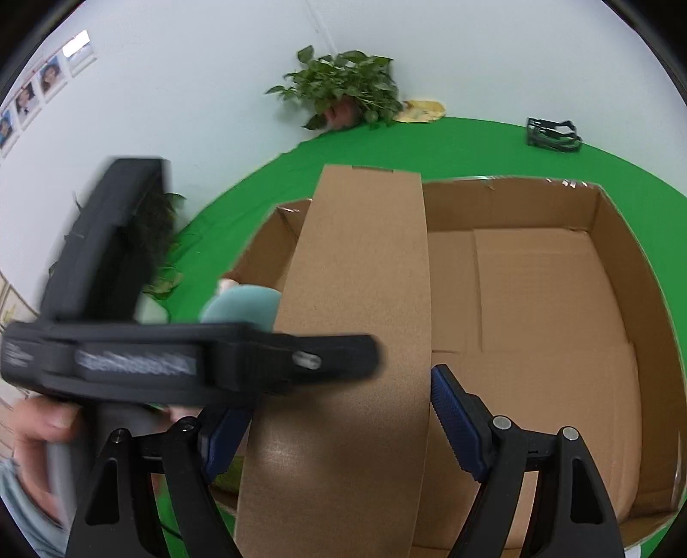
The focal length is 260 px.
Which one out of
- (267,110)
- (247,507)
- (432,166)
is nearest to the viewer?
(247,507)

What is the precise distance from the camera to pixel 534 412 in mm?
180

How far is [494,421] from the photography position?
2.91 inches

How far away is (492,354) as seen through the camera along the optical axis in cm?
22.9

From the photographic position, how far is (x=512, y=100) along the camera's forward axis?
52.3 centimetres

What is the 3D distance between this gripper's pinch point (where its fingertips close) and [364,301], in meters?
0.036

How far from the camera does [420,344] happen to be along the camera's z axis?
0.393 ft

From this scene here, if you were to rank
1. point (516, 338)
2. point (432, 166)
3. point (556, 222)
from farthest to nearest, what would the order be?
point (432, 166), point (556, 222), point (516, 338)

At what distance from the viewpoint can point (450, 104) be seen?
0.709 meters

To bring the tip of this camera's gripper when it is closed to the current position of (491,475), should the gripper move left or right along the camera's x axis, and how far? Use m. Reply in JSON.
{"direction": "right", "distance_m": 0.039}

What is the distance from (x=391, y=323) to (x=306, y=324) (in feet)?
0.133

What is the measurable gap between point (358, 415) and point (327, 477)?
3.0 cm

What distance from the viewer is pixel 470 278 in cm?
29.1

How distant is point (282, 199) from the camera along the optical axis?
653 millimetres

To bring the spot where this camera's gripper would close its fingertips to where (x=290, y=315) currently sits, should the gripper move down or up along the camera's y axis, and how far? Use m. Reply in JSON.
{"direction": "up", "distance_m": 0.028}

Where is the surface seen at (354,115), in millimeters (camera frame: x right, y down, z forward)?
(37, -740, 891)

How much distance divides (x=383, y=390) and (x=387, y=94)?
3.525 feet

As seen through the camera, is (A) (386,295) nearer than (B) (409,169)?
Yes

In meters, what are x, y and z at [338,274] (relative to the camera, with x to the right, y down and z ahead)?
(-0.004, -0.012, 0.138)

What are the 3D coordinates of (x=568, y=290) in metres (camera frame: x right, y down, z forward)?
(0.257, -0.009, 0.227)

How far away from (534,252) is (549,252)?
2.3 cm

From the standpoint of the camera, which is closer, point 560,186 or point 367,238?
point 367,238

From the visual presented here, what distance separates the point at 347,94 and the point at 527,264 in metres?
0.899

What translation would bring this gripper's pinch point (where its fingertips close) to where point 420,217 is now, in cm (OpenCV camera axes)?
(4.9, -9.1, 4.1)

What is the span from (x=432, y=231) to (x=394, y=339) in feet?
0.959

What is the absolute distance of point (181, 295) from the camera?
53.6cm

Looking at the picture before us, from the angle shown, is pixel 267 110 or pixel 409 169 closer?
pixel 409 169
